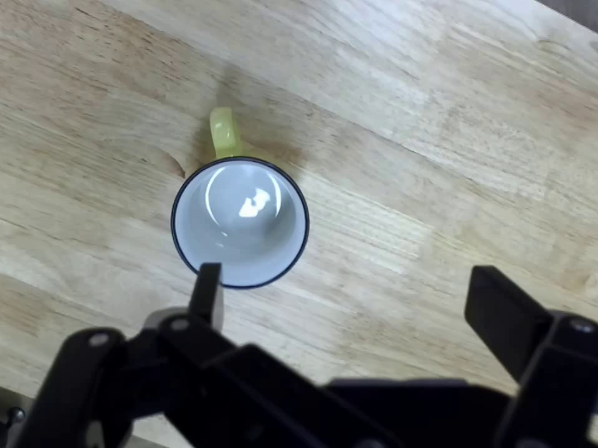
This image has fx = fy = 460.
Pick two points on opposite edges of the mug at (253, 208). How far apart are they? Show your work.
True size ≈ 9.0 cm
Edge pixels: (186, 180), (308, 231)
Size in the image = √((308 - 186)² + (231 - 180)²) = 132 px
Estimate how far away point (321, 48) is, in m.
0.362
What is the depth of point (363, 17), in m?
0.355
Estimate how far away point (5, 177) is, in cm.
39.5
